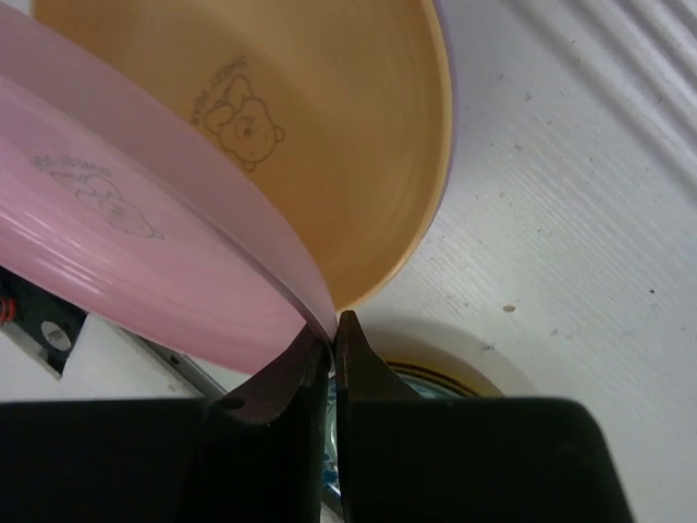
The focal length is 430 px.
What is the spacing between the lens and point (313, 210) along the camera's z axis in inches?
8.29

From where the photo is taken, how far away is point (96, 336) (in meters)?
0.349

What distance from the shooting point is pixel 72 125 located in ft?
0.238

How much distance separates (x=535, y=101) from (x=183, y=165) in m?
0.141

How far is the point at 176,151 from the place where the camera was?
86 millimetres

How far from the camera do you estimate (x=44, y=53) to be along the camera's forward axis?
75 mm

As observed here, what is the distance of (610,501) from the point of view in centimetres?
2.9

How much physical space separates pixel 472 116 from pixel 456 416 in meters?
0.169

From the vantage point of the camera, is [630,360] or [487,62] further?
[630,360]

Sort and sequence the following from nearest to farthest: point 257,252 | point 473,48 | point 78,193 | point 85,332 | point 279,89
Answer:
point 257,252 → point 78,193 → point 473,48 → point 279,89 → point 85,332

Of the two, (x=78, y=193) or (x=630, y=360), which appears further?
(x=630, y=360)

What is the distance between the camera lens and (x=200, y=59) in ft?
0.642

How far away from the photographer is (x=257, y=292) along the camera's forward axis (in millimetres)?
162

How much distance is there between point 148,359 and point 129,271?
0.585 ft

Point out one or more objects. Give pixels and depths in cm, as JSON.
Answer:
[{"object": "dark blue-green patterned plate", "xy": [447, 376], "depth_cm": 22.0}, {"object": "table", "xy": [577, 240], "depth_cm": 18.6}, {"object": "amber plate", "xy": [317, 121], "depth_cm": 19.1}]

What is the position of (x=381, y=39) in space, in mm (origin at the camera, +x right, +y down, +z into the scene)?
(12, -87, 165)

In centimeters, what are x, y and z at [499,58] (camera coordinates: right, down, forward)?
(5.8, -8.0, 16.6)

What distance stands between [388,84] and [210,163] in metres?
0.104
